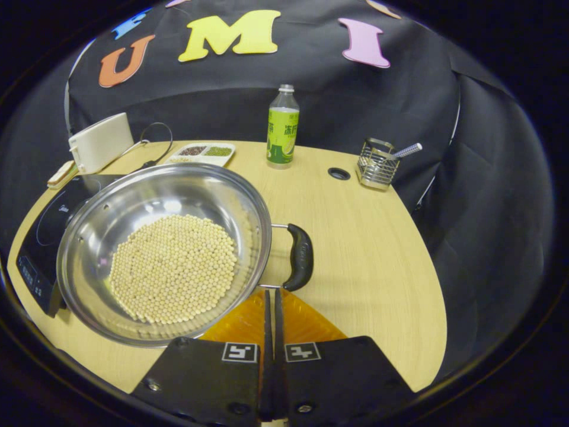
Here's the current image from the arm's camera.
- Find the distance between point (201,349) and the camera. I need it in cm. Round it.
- 6 cm
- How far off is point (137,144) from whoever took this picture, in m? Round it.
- 0.48 m
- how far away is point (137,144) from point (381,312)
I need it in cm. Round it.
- 81 cm
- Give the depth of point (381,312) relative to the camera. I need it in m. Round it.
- 0.18 m
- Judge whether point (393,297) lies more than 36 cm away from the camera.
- no
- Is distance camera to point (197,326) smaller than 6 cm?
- no
